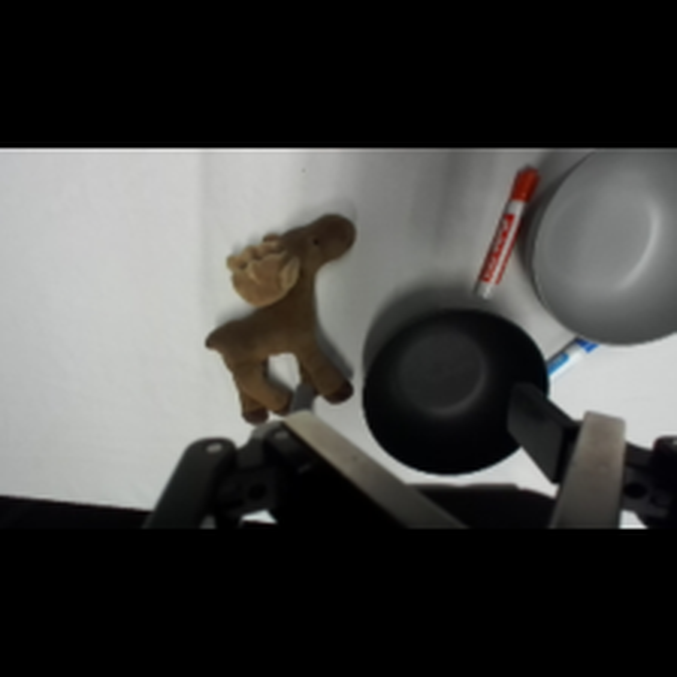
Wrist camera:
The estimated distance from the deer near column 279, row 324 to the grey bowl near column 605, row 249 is 328 mm.
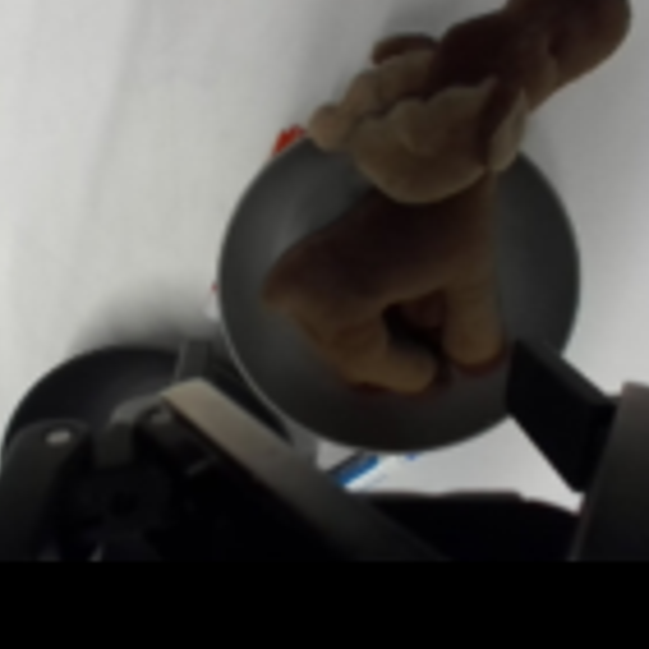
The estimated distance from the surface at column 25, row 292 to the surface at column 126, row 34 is 172 mm.
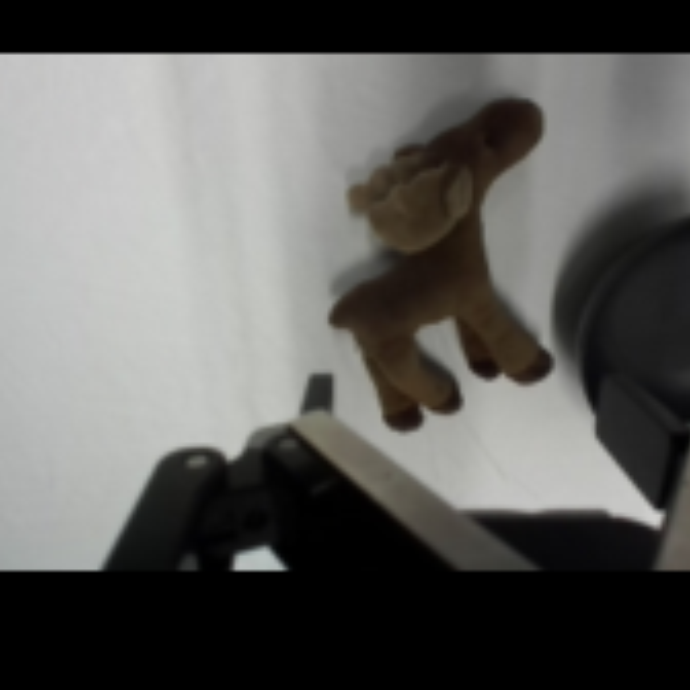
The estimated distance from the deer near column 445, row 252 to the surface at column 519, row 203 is 80 mm.
